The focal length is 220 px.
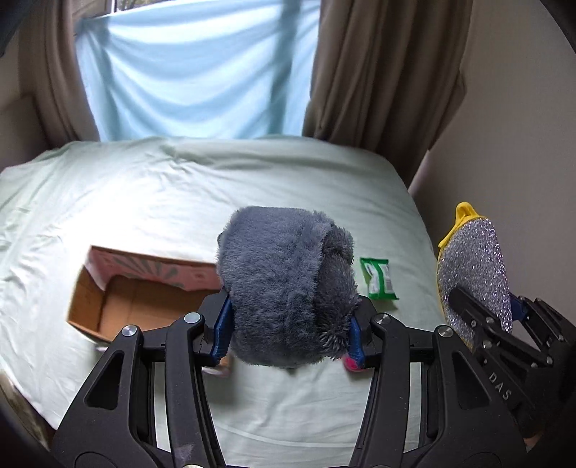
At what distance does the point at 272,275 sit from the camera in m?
0.079

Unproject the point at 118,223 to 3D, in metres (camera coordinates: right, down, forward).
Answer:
(-0.452, 0.003, 0.467)

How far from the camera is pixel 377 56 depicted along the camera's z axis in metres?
0.554

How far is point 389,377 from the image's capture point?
46 mm

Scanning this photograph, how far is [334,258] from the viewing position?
0.089 m

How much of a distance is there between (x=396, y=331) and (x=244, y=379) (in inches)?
13.58

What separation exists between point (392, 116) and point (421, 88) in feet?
0.573

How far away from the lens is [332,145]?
71.7cm

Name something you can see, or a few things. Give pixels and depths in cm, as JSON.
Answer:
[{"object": "pale green bed sheet", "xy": [180, 202], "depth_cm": 54.1}, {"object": "open cardboard box", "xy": [126, 302], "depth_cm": 34.2}, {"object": "grey furry plush", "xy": [284, 284], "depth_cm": 7.6}, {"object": "green packet", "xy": [378, 279], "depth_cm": 41.3}]

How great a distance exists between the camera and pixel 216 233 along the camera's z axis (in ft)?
1.617

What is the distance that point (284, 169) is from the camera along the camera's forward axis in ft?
2.150

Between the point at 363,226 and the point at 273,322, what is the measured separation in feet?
1.713

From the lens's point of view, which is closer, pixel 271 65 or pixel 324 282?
pixel 324 282

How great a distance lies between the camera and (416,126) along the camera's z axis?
2.370ft

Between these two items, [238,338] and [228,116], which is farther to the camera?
[228,116]

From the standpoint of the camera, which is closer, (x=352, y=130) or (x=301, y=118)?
(x=352, y=130)

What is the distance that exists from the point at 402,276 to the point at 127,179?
0.836 metres

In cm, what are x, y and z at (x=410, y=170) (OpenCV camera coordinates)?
(52.3, -21.9, 82.5)
